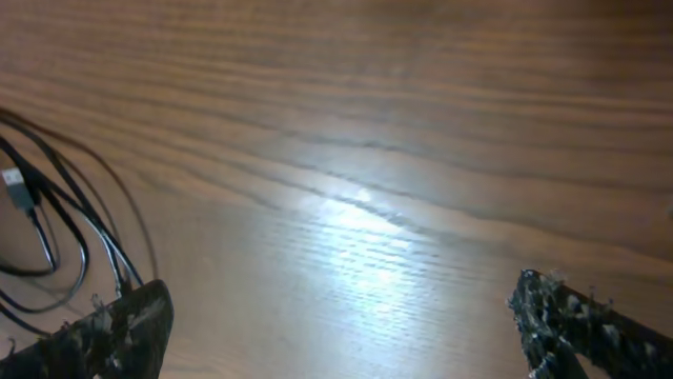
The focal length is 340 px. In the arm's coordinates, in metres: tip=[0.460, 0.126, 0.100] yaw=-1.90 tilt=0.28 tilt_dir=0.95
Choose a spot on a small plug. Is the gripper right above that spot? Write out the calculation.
Small plug: pixel (16, 181)
Where the gripper would land: (386, 183)
Offset right in the picture: about -0.305 m
Offset up in the picture: about -0.029 m
Picture right, in the arm's axes = (cos(yaw), sin(yaw)) = (cos(-1.90), sin(-1.90)) = (-0.323, -0.946)
Picture up, in the arm's axes = (-sin(yaw), cos(yaw)) = (0.946, -0.323)
Move = offset right * picture right + offset up * picture up = -0.305 * (-0.323, -0.946) + (-0.029) * (0.946, -0.323) = (0.071, 0.298) m
Goal = tip + move = (0.460, 0.126) + (0.071, 0.298) = (0.531, 0.424) m
Distance to move = sqrt(0.071^2 + 0.298^2) = 0.306 m
Lined up (within 0.02 m)? 0.306 >= 0.02, so no
